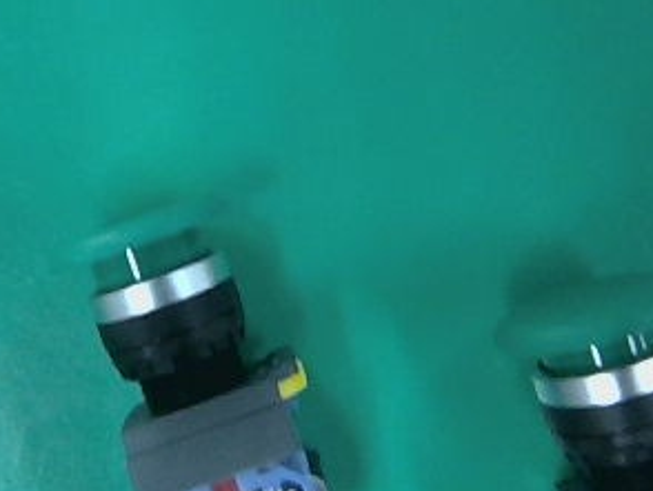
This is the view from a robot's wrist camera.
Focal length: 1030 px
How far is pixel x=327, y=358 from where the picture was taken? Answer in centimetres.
I'd say 23.1 centimetres.

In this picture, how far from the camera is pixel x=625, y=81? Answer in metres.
Roughly 0.233 metres.

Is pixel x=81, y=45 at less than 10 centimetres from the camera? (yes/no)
No

